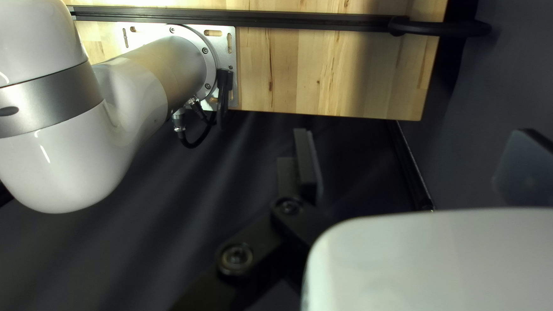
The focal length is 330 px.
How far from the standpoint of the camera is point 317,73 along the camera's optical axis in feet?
1.650

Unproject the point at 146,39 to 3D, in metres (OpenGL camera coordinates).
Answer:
(-0.201, 0.179, -0.509)

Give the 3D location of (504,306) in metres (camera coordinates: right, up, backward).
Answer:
(0.040, -0.026, -0.060)

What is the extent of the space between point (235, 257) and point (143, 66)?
1.077 ft

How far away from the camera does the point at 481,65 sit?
0.504 metres

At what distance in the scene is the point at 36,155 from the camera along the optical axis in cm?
25.7

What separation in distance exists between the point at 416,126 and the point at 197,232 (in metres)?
0.521

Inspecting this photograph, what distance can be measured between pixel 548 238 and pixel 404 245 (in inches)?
1.21

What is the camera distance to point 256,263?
9.2cm

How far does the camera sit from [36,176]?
266 mm

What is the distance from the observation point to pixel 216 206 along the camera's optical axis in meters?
0.673

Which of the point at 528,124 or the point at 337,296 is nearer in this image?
the point at 337,296

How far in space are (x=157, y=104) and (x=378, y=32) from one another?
0.302m

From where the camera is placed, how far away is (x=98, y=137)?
0.276 m

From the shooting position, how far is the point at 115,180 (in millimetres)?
304

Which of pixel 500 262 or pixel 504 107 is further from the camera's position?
pixel 504 107

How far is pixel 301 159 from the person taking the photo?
12.1 centimetres

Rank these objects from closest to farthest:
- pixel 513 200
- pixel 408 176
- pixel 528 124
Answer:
pixel 513 200
pixel 528 124
pixel 408 176

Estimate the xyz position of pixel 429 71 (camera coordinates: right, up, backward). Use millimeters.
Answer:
(217, 120, -477)

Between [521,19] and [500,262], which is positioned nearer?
[500,262]

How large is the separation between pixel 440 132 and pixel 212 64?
0.438m

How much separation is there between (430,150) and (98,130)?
1.996 feet

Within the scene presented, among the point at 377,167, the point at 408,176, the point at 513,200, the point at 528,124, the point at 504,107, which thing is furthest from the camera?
the point at 377,167
